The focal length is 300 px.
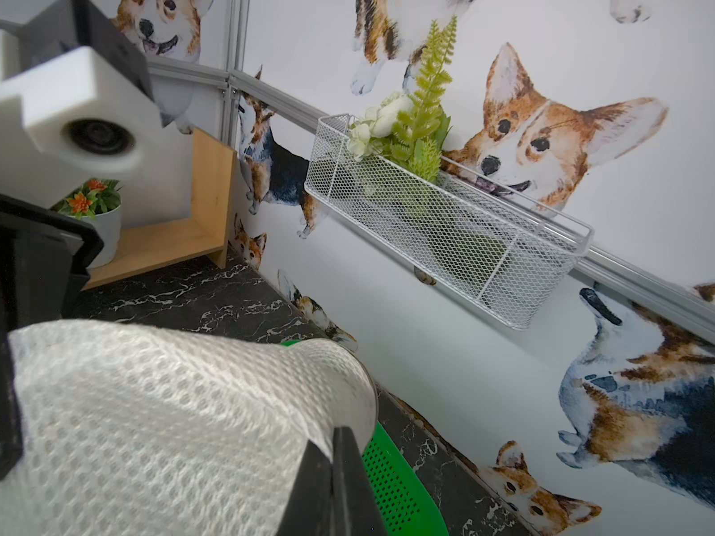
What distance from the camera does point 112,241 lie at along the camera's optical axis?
549mm

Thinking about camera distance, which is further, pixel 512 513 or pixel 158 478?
pixel 512 513

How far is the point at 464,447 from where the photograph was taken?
2.045 ft

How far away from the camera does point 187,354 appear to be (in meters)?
0.10

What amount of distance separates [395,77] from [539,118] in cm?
23.1

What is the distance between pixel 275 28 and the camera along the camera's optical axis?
623mm

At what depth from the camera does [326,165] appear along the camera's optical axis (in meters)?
0.48

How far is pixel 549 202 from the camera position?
44.8 cm

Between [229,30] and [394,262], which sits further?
[229,30]

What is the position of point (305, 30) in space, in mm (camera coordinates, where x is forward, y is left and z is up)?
(587, 105, 434)

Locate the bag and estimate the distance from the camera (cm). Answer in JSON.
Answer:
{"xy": [149, 417], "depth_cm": 9.1}

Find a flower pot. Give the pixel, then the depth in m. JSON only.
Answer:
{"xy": [107, 228], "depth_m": 0.519}

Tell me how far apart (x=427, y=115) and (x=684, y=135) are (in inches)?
11.16

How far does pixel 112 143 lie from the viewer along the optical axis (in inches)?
4.75

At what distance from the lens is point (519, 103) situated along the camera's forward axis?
17.18 inches

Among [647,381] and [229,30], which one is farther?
[229,30]

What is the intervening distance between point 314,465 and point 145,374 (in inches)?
2.51

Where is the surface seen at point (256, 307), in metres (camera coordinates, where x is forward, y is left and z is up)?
(0.722, 0.252, -0.093)

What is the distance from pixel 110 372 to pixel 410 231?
385 millimetres

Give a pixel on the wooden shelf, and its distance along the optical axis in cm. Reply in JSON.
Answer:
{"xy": [177, 237], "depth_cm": 70.5}

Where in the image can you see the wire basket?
(439,232)
